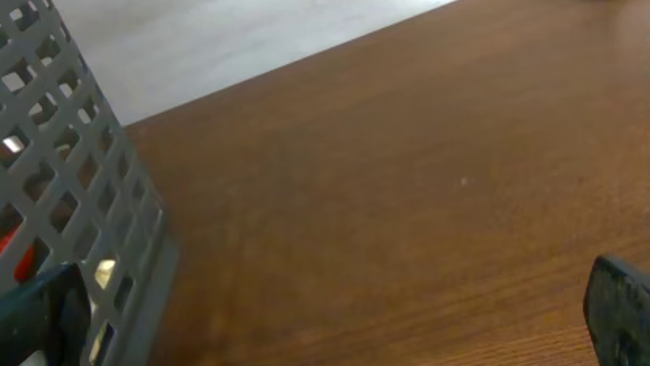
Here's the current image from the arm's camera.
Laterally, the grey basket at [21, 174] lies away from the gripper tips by 6.1 inches to the left.
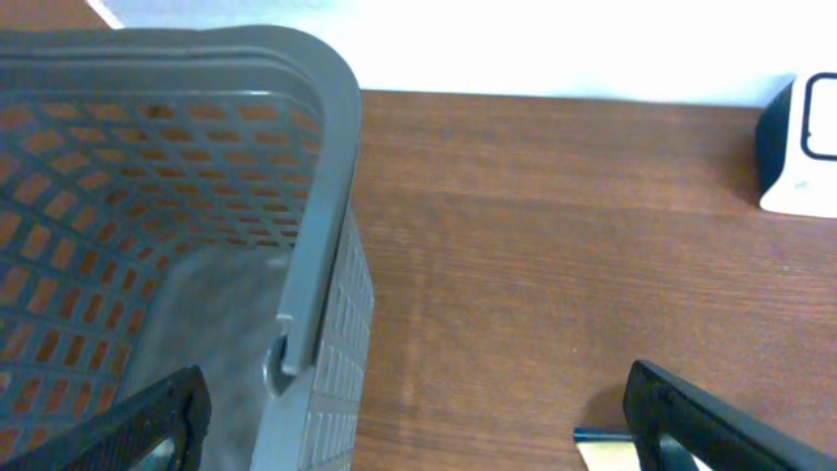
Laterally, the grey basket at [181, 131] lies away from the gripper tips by 7.3 inches to the left.
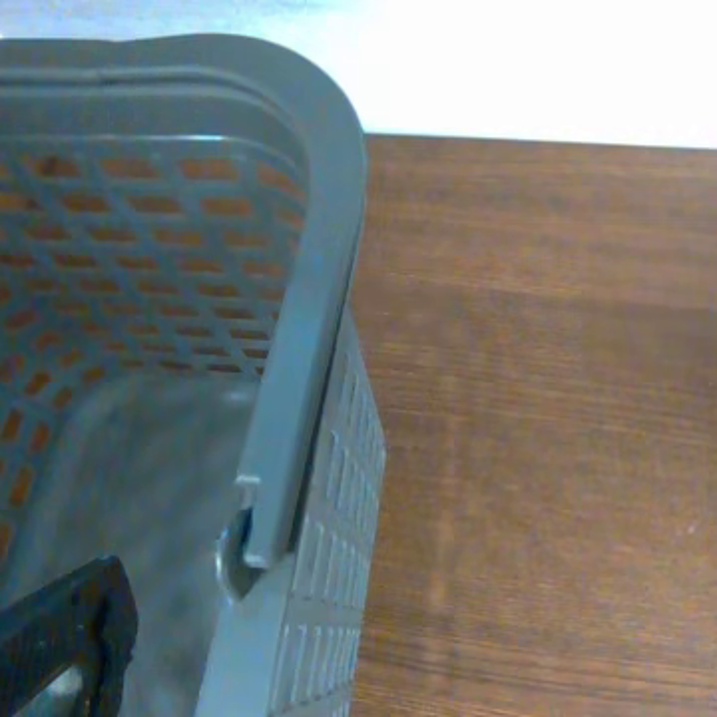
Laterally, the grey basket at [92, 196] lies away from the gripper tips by 7.3 inches to the left.
